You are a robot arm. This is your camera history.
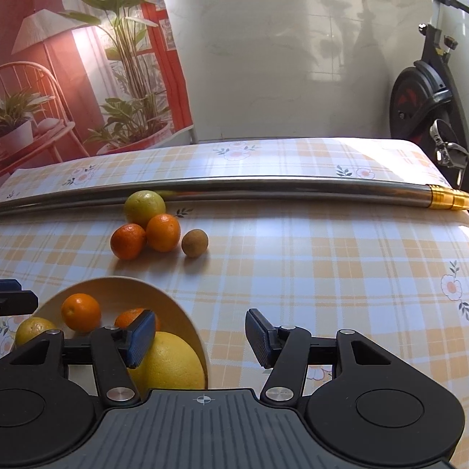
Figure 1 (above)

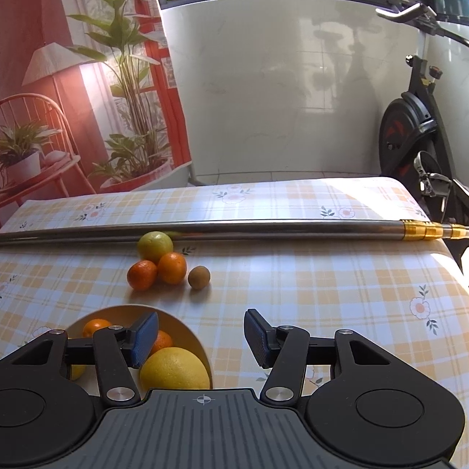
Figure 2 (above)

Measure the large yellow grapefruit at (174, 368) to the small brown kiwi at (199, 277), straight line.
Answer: Straight line: 0.128 meters.
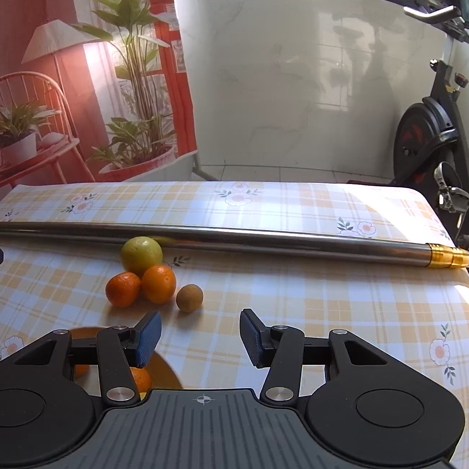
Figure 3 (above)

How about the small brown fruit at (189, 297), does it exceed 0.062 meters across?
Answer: nope
